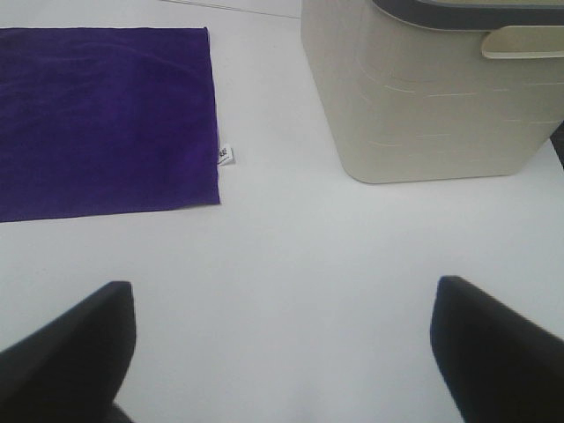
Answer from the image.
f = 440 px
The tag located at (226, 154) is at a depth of 0.48 meters.
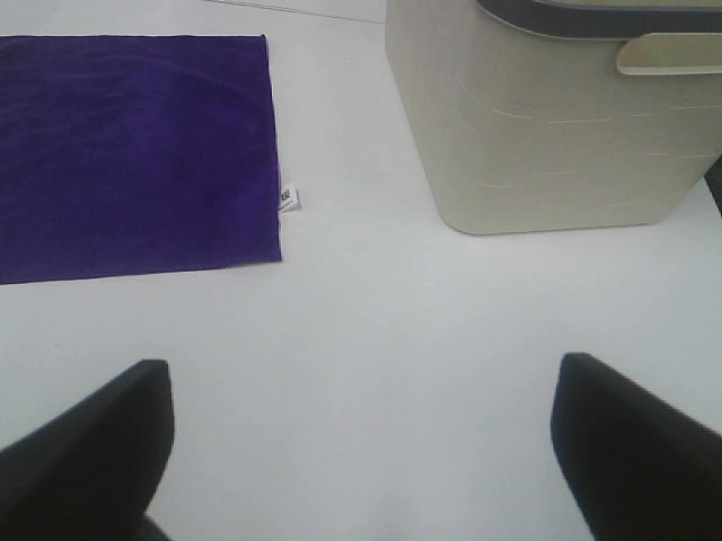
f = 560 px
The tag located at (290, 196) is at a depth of 0.48 meters.
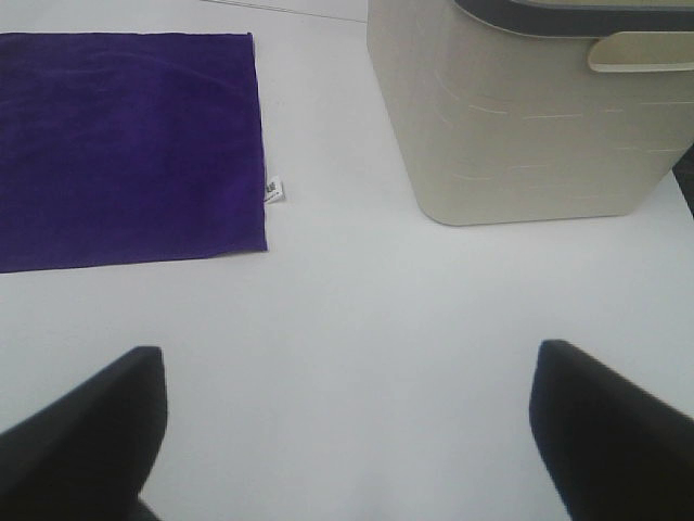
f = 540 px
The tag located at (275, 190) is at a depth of 0.47 meters.
